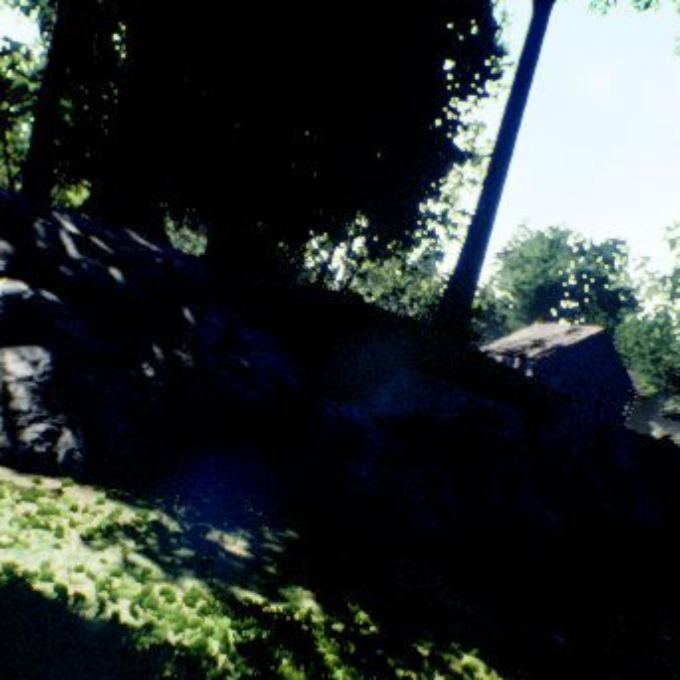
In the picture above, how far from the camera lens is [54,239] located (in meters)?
9.16

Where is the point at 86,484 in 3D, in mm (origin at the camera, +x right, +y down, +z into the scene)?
(-2786, 1595, 6684)

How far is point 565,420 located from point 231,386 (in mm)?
7972

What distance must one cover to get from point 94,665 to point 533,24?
1665cm

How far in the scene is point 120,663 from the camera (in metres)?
3.58

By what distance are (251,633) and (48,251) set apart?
257 inches

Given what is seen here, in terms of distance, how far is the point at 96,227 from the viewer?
34.1ft

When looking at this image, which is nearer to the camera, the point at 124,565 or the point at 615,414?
the point at 124,565

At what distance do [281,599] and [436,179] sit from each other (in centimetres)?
2910

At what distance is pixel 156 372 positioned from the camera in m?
8.26

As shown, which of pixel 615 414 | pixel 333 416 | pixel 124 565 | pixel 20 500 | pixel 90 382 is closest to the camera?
pixel 124 565

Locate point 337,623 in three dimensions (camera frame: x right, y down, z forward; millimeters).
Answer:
(-27, 2373, 5026)

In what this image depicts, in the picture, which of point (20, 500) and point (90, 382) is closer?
point (20, 500)

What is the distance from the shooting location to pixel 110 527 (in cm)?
552

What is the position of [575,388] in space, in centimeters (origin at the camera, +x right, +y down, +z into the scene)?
(2136, 482, 5915)

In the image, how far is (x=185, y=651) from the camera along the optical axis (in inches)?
152

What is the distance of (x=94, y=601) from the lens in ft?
13.8

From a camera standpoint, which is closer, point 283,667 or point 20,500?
point 283,667

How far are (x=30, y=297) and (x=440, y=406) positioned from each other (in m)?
5.86

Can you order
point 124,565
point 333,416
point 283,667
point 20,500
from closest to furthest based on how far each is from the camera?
point 283,667 → point 124,565 → point 20,500 → point 333,416

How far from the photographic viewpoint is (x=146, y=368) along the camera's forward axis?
825cm

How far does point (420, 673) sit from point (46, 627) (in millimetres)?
2644

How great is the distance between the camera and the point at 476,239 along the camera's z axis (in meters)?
15.4
